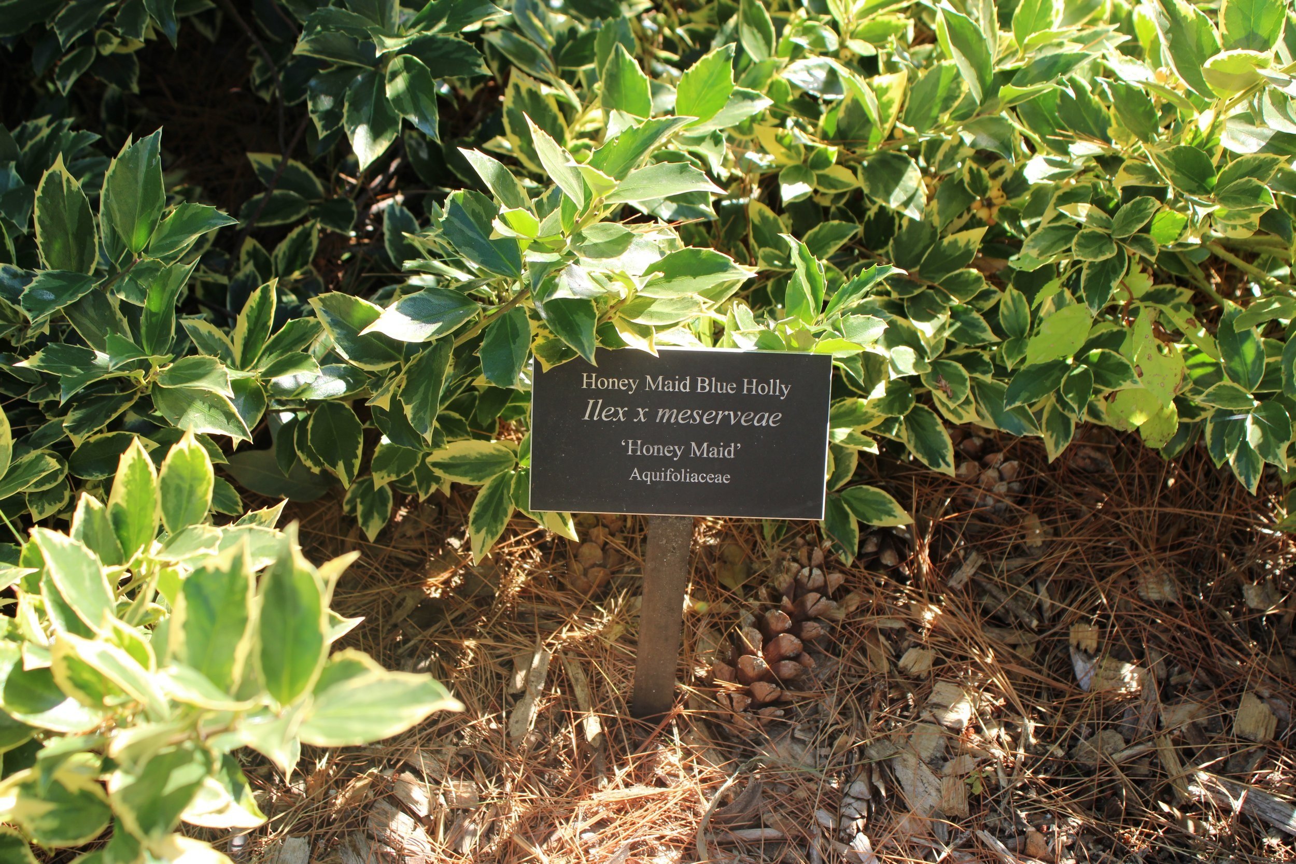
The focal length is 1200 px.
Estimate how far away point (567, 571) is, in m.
0.72
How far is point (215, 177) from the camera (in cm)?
91.2
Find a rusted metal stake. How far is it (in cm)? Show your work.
Pixel: (661, 614)
Opposite edges: (651, 718), (672, 515)
Apparent size = sqrt((672 - 651)^2 + (718 - 515)^2) = 204 px
True size: about 10.3 cm
Depth = focal length * true size / apparent size = 1200 * 10.3 / 204 = 60.6 cm
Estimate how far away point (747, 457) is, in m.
0.55
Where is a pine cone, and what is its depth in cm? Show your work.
Pixel: (780, 635)
Opposite edges: (732, 712), (825, 556)
Apparent size = sqrt((825 - 732)^2 + (712 - 556)^2) = 182 px
True size: about 10.3 cm
Depth = focal length * true size / apparent size = 1200 * 10.3 / 182 = 67.9 cm
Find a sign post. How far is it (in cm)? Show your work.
Pixel: (680, 460)
Opposite edges: (631, 711), (763, 351)
Apparent size = sqrt((763 - 631)^2 + (711 - 351)^2) = 383 px
True size: about 17.4 cm
Depth = focal length * true size / apparent size = 1200 * 17.4 / 383 = 54.5 cm
